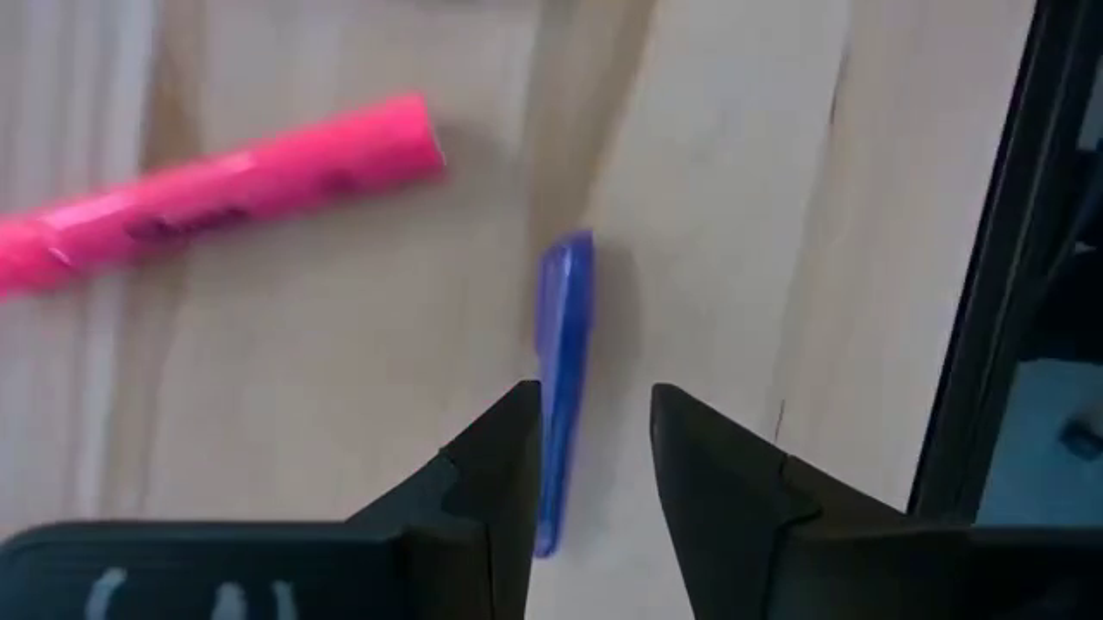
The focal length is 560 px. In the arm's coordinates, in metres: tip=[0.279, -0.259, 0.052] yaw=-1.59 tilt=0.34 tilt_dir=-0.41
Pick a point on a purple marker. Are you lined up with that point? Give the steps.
Purple marker: at (560, 388)
Going straight down, the gripper lands at: (578, 386)
Gap right in the image ≈ -0.004 m
Gap up in the image ≈ 0.000 m
Image right, in the arm's axes = (cos(yaw), sin(yaw)) = (cos(-1.59), sin(-1.59)) = (-0.019, -1.000)
Image up, in the arm's axes = (-sin(yaw), cos(yaw)) = (1.000, -0.019)
Move = gap right × image right + gap up × image up = -0.004 × (-0.019, -1.000) + 0.000 × (1.000, -0.019) = (0.000, 0.004) m
Goal = tip + move = (0.279, -0.259) + (0.000, 0.004) = (0.279, -0.255) m
Distance to move = √(0.000² + 0.004²) = 0.004 m
Lined up (within 0.02 m)? 0.004 < 0.02, so yes
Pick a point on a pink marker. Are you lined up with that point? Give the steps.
Pink marker: at (207, 200)
Going straight down, the gripper lands at: (578, 386)
Gap right in the image ≈ -0.087 m
Gap up in the image ≈ 0.045 m
Image right, in the arm's axes = (cos(yaw), sin(yaw)) = (cos(-1.59), sin(-1.59)) = (-0.019, -1.000)
Image up, in the arm's axes = (-sin(yaw), cos(yaw)) = (1.000, -0.019)
Move = gap right × image right + gap up × image up = -0.087 × (-0.019, -1.000) + 0.045 × (1.000, -0.019) = (0.047, 0.086) m
Goal = tip + move = (0.279, -0.259) + (0.047, 0.086) = (0.326, -0.173) m
Distance to move = √(0.047² + 0.086²) = 0.098 m
Lined up (within 0.02 m)? 0.098 ≥ 0.02, so no
